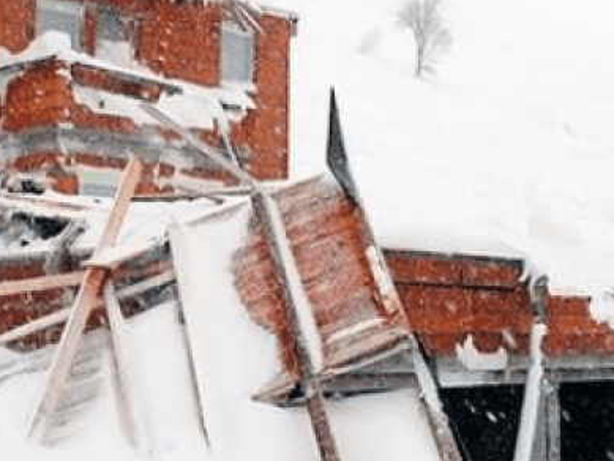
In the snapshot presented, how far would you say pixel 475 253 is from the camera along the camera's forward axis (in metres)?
11.4

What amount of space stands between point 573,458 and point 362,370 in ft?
28.8

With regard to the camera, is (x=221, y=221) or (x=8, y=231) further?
(x=8, y=231)

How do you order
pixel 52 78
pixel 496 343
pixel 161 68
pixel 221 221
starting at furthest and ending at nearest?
pixel 161 68 > pixel 52 78 > pixel 496 343 > pixel 221 221

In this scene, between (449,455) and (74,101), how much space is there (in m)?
10.7

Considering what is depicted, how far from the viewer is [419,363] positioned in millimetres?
8979

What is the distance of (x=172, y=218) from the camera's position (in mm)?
10071

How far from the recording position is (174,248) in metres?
9.64

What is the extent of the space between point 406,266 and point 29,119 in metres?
9.14

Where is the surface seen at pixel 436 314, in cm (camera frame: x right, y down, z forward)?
(132, 86, 1105)

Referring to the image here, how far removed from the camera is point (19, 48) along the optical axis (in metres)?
18.7

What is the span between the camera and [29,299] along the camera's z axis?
1295cm

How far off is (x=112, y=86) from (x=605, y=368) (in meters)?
9.24

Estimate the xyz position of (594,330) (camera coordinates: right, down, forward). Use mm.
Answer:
(3568, 1228, 13617)

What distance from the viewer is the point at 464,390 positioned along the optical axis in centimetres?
1485

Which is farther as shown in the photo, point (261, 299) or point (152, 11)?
point (152, 11)

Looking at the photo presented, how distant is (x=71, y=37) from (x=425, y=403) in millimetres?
13045

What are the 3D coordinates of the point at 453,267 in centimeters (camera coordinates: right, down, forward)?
(153, 38, 1121)

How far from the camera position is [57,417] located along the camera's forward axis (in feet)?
29.0

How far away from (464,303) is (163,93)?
31.0 ft

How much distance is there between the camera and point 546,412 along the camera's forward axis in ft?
44.8

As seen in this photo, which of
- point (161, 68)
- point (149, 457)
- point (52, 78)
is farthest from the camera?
point (161, 68)

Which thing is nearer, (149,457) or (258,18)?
(149,457)
